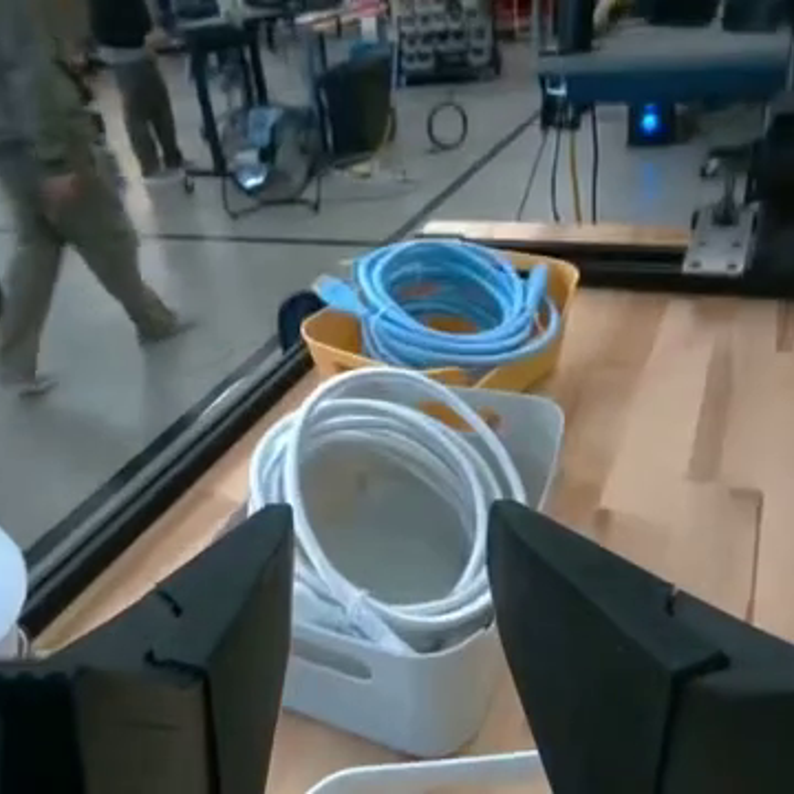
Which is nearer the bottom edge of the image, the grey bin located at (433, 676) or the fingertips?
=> the grey bin located at (433, 676)
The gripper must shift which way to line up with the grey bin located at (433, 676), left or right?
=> right
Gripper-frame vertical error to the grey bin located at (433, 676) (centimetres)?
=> down: 14.0
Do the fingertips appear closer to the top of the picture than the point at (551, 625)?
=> yes
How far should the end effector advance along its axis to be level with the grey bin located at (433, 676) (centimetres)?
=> 12.9
